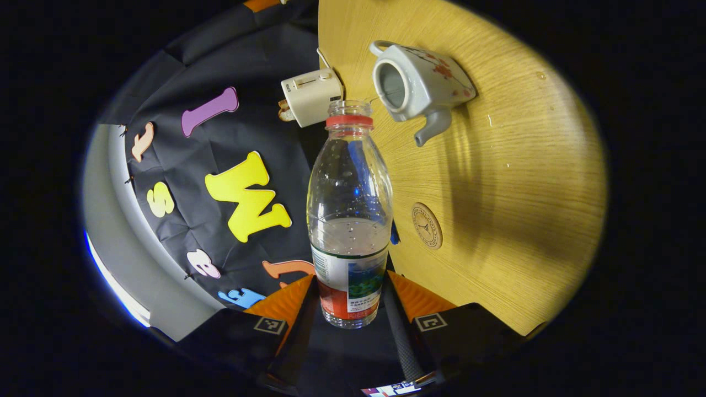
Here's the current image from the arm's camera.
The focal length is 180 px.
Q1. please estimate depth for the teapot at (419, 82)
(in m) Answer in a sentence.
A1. The teapot at (419, 82) appears at a camera distance of 0.102 m.

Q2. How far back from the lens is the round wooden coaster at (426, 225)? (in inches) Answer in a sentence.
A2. The round wooden coaster at (426, 225) is at a depth of 13.6 in.

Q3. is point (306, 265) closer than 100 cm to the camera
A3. Yes.

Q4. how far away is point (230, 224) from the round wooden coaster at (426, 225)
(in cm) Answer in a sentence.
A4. The straight-line distance between the round wooden coaster at (426, 225) and point (230, 224) is 74.5 cm.

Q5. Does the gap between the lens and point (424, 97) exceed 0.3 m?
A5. No.

